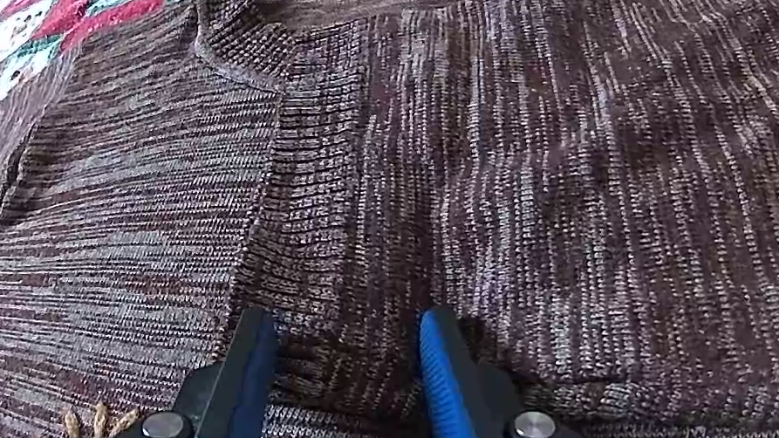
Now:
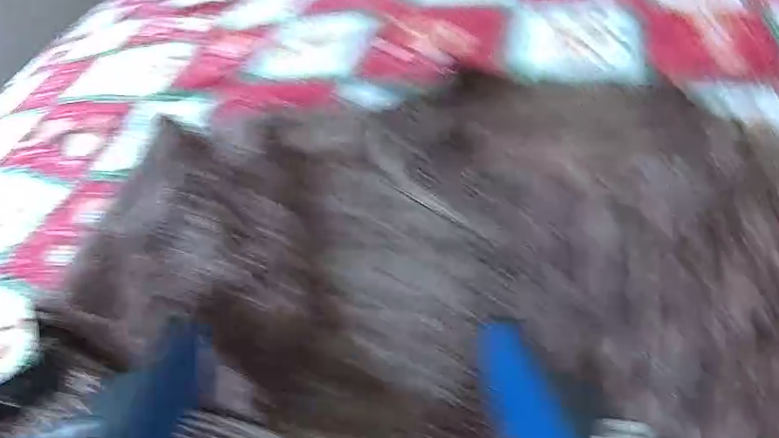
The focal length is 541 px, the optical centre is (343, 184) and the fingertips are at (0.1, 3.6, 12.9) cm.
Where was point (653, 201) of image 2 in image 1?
[487, 15]
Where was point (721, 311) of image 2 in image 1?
[589, 134]
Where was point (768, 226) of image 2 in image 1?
[646, 23]
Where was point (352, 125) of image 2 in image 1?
[170, 21]
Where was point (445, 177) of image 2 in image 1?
[244, 43]
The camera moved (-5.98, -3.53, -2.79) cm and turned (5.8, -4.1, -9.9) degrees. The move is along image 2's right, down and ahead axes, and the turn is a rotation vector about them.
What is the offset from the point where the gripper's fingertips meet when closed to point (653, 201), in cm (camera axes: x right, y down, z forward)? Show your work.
In image 1: (487, 15)
Lens distortion: too large to triangulate
Depth ≈ 19.3 cm
Right of the camera ≈ 12.6 cm
Down from the camera ≈ 0.7 cm
Offset = (right, down, depth) − fingertips = (12.6, 0.7, 19.3) − (0.1, 3.6, 12.9) = (12.5, -2.9, 6.4) cm
Between the fingers? no
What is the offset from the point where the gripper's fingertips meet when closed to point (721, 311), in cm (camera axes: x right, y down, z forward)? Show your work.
In image 1: (589, 134)
Lens distortion: too large to triangulate
Depth ≈ 14.8 cm
Right of the camera ≈ 13.0 cm
Down from the camera ≈ 4.4 cm
Offset = (right, down, depth) − fingertips = (13.0, 4.4, 14.8) − (0.1, 3.6, 12.9) = (12.9, 0.8, 1.9) cm
Between the fingers? no
